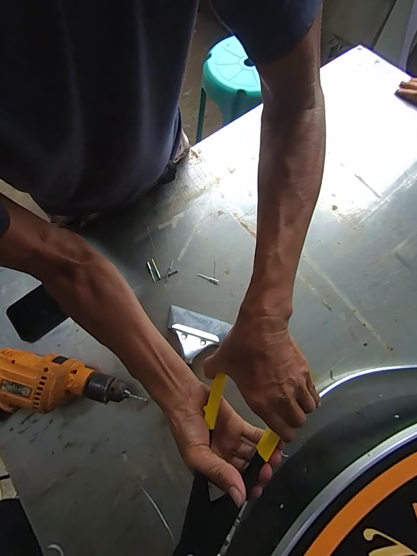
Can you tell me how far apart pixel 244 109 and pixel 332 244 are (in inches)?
20.01

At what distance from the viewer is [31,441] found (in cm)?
44.8

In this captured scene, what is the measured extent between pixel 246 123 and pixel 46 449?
760 mm

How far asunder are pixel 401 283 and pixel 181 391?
47.7 centimetres

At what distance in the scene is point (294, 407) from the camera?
28.3 centimetres

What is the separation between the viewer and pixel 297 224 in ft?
0.916

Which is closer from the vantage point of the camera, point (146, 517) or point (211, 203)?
point (146, 517)

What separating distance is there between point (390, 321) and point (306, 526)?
36.8 centimetres

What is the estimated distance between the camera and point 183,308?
20.42 inches

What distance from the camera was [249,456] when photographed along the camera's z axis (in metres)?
0.340

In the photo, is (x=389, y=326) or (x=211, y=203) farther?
(x=211, y=203)

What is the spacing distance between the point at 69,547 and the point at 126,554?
8.7cm

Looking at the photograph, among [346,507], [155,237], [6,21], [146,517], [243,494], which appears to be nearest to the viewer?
[6,21]

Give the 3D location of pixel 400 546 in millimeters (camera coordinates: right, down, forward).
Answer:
(196, 275, 274)

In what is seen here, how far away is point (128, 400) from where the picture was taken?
473 mm

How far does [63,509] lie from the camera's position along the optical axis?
42.1cm

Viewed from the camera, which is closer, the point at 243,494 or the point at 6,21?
the point at 6,21

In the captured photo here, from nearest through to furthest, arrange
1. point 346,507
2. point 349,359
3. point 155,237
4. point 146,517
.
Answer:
point 346,507 → point 146,517 → point 349,359 → point 155,237

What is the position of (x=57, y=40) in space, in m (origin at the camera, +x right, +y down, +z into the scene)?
(-0.099, -0.156, 0.176)

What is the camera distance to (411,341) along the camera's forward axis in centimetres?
49.1

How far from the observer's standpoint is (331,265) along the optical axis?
544 mm

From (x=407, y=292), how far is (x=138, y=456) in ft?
1.896

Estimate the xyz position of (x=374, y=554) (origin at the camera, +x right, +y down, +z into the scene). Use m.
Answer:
(0.170, 0.284, 0.275)
